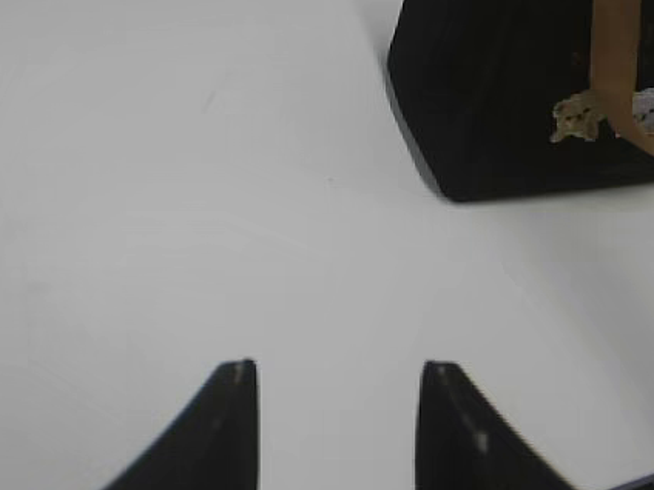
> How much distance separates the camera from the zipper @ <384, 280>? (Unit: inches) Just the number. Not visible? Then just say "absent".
absent
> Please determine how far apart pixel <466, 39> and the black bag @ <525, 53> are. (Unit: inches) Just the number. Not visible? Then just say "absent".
1.2
